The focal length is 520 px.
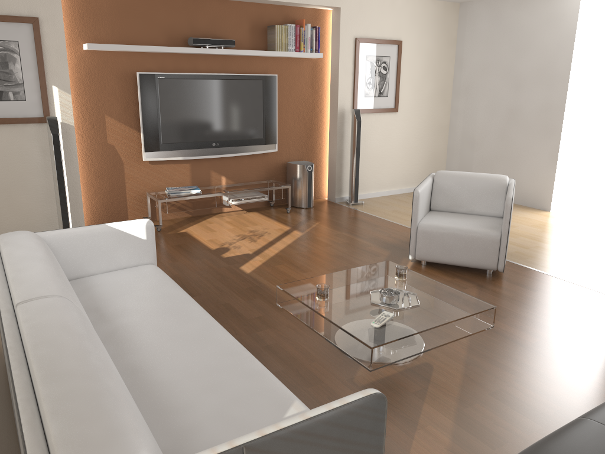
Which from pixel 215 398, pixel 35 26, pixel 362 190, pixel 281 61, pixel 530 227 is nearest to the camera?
pixel 215 398

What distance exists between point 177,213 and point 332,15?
295 centimetres

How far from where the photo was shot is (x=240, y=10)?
18.6 feet

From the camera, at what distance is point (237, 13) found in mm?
5673

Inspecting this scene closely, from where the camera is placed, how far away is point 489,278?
416 cm

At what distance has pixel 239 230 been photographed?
5387 mm

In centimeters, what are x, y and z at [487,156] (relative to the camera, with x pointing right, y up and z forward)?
(246, 94, 698)

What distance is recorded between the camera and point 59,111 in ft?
15.5

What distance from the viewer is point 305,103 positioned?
21.0 ft

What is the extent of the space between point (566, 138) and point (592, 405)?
4407 millimetres

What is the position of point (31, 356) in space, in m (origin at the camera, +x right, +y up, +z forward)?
(-0.82, -0.39, 1.58)

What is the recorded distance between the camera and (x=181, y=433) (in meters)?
1.74

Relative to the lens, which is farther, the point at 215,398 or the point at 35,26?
the point at 35,26

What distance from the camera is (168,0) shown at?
17.3ft

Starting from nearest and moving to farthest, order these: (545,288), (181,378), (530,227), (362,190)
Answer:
(181,378)
(545,288)
(530,227)
(362,190)

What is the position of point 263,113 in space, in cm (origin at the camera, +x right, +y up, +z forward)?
(-44, 130, 602)

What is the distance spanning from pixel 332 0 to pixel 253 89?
1382mm

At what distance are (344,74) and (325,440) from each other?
546 cm

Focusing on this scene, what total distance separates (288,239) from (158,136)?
174cm

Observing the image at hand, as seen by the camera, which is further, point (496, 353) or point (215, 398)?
point (496, 353)

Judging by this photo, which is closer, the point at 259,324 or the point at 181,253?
the point at 259,324

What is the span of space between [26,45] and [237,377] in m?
3.86

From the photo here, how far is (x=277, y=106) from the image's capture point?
620 cm
